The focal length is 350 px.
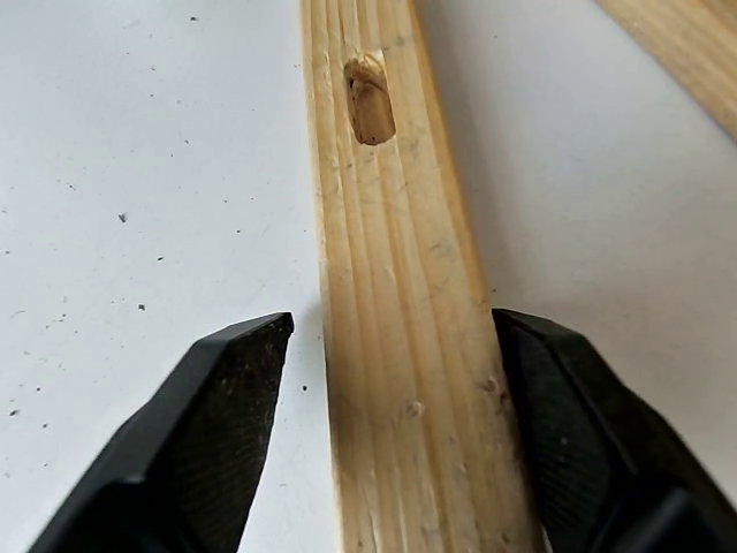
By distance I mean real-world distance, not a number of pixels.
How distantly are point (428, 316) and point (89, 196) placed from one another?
0.138m

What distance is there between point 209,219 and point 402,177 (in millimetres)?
75

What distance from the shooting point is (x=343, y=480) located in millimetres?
75

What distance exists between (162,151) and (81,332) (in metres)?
0.073

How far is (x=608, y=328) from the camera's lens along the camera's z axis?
0.102 meters

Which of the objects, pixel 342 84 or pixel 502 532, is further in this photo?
pixel 342 84

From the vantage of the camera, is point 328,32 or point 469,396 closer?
point 469,396

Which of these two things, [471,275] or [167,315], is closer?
[471,275]

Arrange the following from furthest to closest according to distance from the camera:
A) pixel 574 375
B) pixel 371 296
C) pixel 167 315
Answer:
pixel 167 315 > pixel 371 296 > pixel 574 375

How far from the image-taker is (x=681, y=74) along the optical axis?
123mm

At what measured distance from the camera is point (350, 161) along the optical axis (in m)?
0.097

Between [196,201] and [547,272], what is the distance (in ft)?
0.408

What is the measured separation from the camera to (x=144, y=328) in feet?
0.381

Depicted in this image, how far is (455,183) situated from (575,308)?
5.3 cm

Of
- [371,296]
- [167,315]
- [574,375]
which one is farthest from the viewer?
[167,315]

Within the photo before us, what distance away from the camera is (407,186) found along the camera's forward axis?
0.091m

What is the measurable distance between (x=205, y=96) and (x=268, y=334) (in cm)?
11.1

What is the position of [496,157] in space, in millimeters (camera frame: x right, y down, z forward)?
(42, -49, 122)

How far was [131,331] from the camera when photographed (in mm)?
116

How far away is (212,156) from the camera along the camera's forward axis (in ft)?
0.439

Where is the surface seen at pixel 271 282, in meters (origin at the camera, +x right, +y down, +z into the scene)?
(-0.036, -0.005, 0.118)

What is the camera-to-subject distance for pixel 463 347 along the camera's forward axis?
77mm

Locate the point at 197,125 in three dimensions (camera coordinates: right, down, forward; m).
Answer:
(-0.071, -0.069, 0.138)
